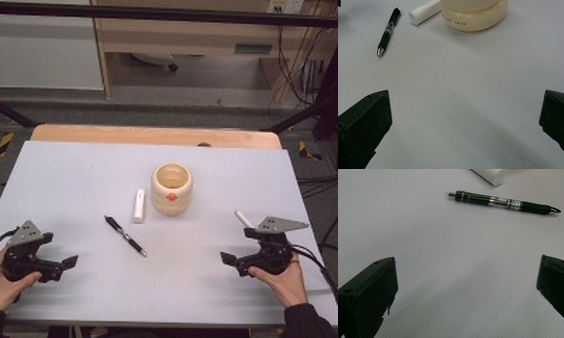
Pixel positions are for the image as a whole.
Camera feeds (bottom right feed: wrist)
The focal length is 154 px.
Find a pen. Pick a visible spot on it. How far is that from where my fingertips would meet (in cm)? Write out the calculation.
Where the fingertips would meet: pixel (464, 263), depth ≈ 11.4 cm
Pen: pixel (504, 202), depth ≈ 19.5 cm
Forward = object depth - fingertip depth = 19.5 - 11.4 = 8.1 cm
Right of the fingertips ≈ 5.8 cm
Down from the fingertips ≈ -7.3 cm
Straight-line distance = √(forward² + right² + down²) = √(8.1² + 5.8² + (-7.3)²) = 12.4 cm
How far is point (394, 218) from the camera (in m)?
0.17
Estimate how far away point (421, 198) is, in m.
0.19
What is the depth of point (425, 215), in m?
0.18
